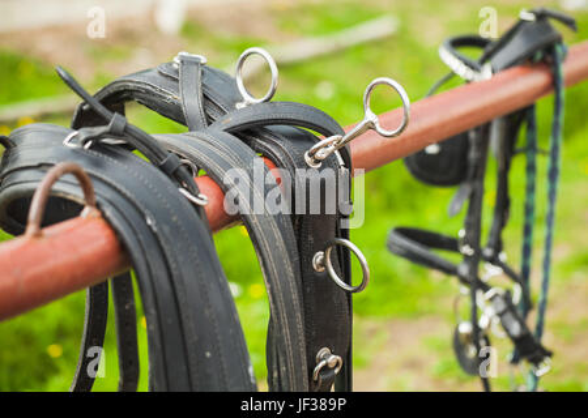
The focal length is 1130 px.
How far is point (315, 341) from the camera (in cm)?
131.4
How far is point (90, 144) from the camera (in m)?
1.17
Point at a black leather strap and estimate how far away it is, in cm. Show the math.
Position in the image: (307, 225)
Edge pixels: (278, 102), (346, 389)
Span in the image = sqrt((346 - 278)**2 + (389 - 102)**2) = 295 px
Actual span ~ 33.8 cm
Distance = focal length * actual span / span in the image = 1130 * 33.8 / 295 = 129.5 cm
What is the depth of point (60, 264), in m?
1.06
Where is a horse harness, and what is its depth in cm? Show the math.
Position in the image: (469, 182)
Edge pixels: (485, 388), (522, 12)
Span in the image = sqrt((522 - 485)**2 + (388 - 12)**2) = 378 px
Actual span ~ 69.7 cm
Distance = focal length * actual span / span in the image = 1130 * 69.7 / 378 = 208.4 cm
